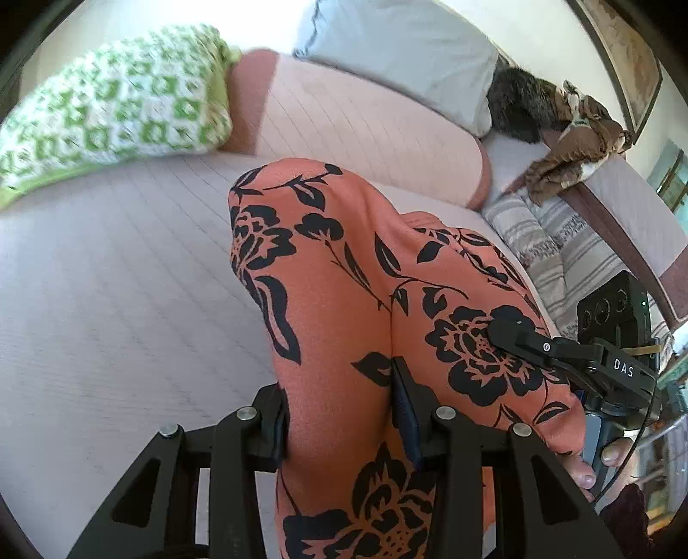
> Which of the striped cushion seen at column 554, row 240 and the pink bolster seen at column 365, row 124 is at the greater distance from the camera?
That would be the striped cushion.
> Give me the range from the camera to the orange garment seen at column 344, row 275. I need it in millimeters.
114 millimeters, roughly.
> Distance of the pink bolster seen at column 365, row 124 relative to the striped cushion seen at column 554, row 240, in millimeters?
roughly 639 millimeters
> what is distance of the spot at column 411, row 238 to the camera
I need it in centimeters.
16.7 centimeters from the camera.
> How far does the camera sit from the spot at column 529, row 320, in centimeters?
The spot at column 529, row 320 sits about 14.6 centimeters away.
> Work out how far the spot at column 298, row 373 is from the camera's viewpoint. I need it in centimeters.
About 8.5 centimeters from the camera.
